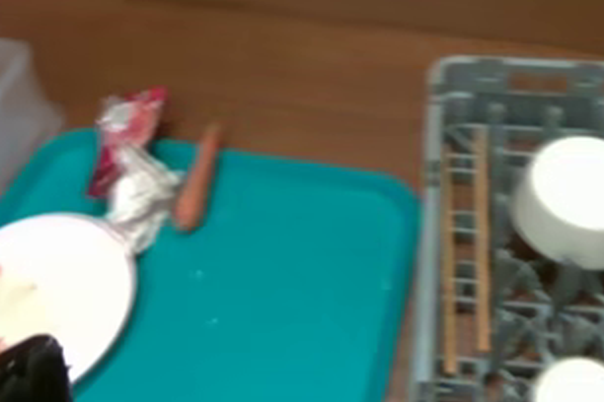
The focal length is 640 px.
**Question:** Which way must the camera pan, left or right, for the plate near x=58, y=251 to leave the frame without ever passing the middle?
**Answer:** right

**Question:** Suppose a half-photo thumbnail must exclude the silver wrapper near x=143, y=196. Which half, right or left, should it show?
**Answer:** right

